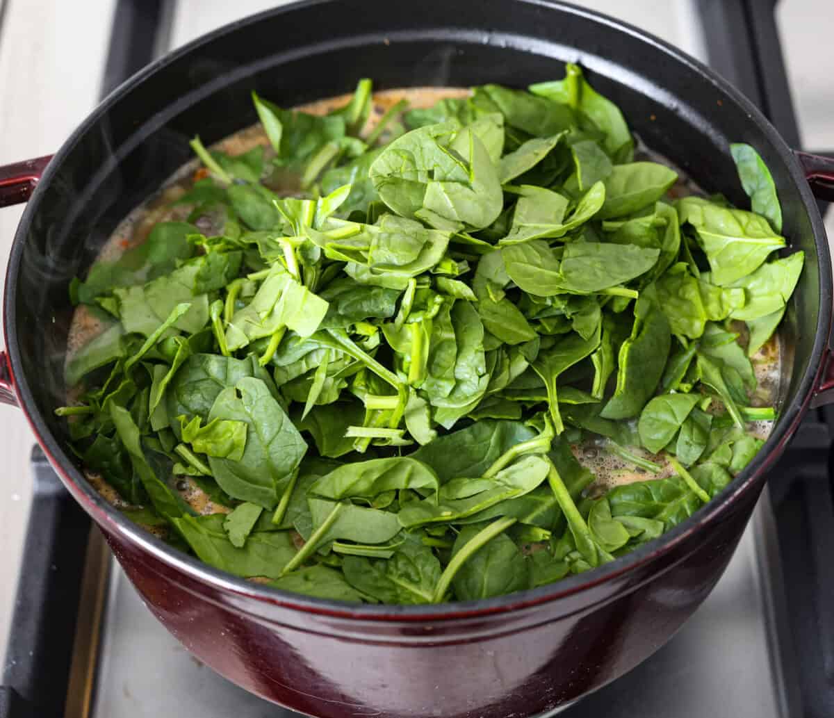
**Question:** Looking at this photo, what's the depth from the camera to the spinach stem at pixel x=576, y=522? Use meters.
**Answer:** approx. 0.435 meters

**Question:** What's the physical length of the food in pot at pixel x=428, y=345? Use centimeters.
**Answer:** approx. 22.8 centimeters

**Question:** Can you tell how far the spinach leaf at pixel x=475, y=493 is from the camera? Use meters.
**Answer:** approx. 0.441 meters

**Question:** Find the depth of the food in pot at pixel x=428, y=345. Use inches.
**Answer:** approx. 17.3 inches

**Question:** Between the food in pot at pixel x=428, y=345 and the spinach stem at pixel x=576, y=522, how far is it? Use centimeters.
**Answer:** approx. 6.9 centimeters

